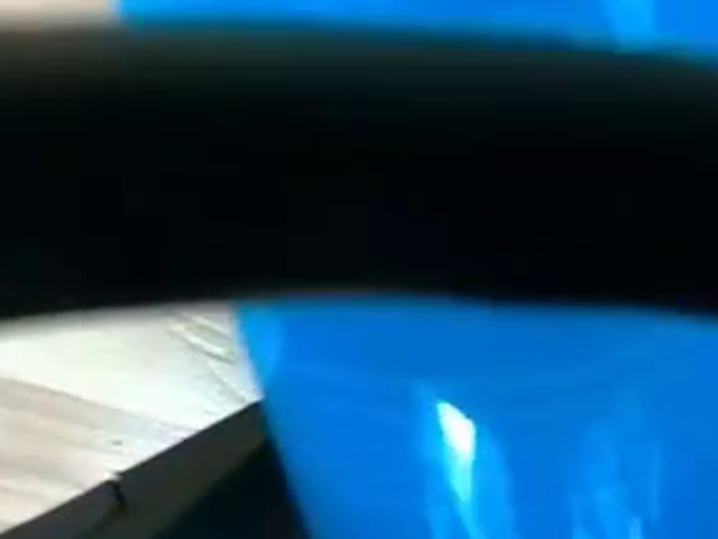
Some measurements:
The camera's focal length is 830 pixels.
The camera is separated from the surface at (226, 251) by 0.090 m.
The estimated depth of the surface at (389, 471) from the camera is 0.082 m.
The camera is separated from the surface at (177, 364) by 0.105 m.
